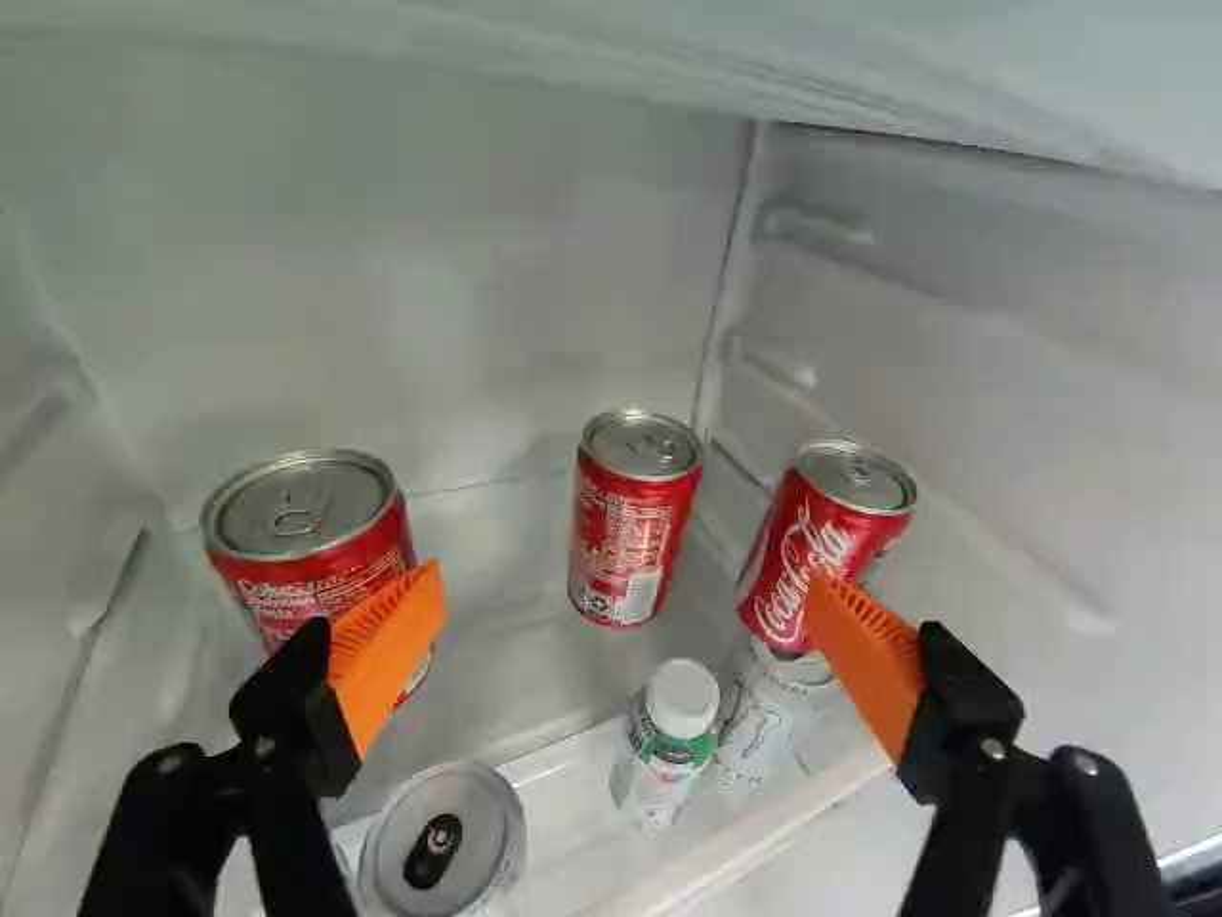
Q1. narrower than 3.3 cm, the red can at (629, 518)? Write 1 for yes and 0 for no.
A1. 0

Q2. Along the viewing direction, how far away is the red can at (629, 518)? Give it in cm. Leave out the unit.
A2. 18.5

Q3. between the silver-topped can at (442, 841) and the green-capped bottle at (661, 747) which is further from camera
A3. green-capped bottle

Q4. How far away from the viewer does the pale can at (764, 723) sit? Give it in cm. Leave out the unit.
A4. 27.2

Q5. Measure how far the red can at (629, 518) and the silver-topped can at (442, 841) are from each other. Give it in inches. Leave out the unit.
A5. 5.7

